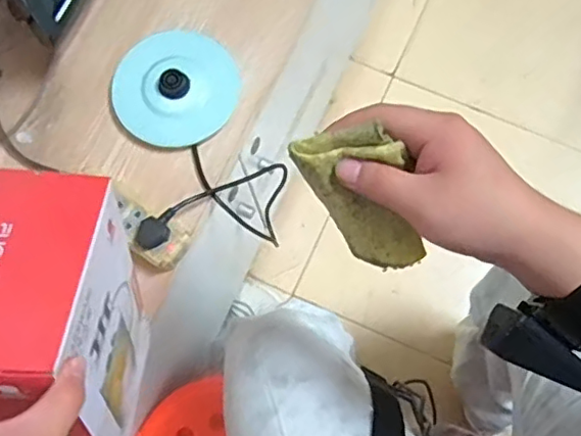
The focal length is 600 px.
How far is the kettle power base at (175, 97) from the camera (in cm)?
74.9
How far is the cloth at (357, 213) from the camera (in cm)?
37.3
